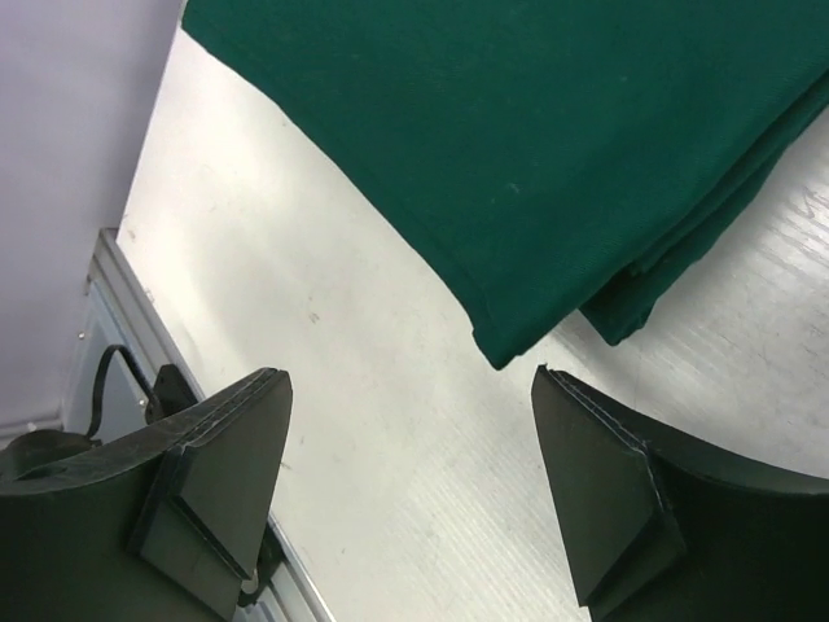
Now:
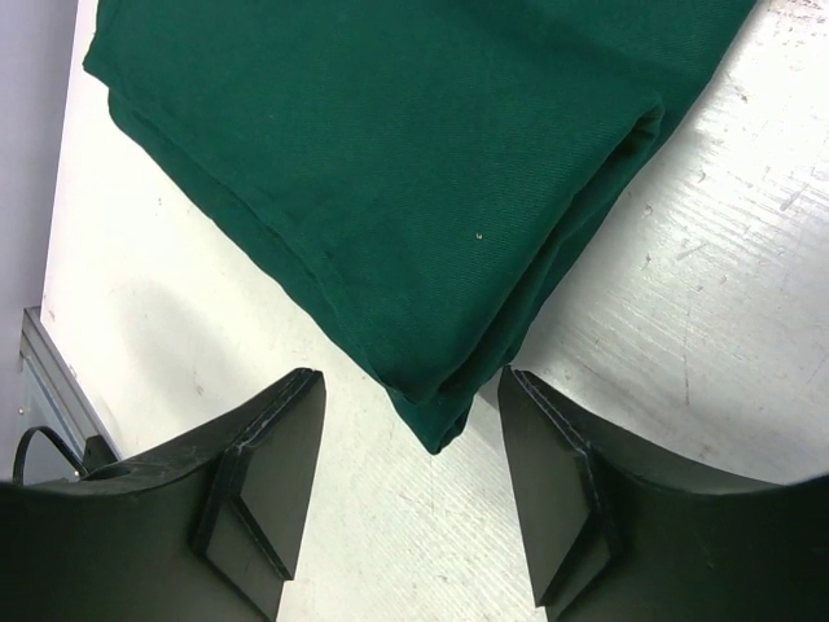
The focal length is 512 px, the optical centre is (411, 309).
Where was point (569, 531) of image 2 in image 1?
on the gripper
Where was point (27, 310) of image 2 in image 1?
[103, 231]
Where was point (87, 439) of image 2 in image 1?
[160, 367]
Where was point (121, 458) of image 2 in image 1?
[196, 389]
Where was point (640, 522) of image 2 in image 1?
on the gripper
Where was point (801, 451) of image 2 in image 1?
out of view
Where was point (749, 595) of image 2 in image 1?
on the gripper
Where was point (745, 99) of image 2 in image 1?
out of view
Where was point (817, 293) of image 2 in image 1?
out of view
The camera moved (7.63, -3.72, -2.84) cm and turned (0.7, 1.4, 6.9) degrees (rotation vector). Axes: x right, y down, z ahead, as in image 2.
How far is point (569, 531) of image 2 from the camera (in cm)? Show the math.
Same point in image 1: it moves with the camera, so can't triangulate
Estimated depth ≈ 8.6 cm
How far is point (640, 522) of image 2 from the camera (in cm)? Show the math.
Same point in image 1: it moves with the camera, so can't triangulate
Estimated depth ≈ 5.9 cm
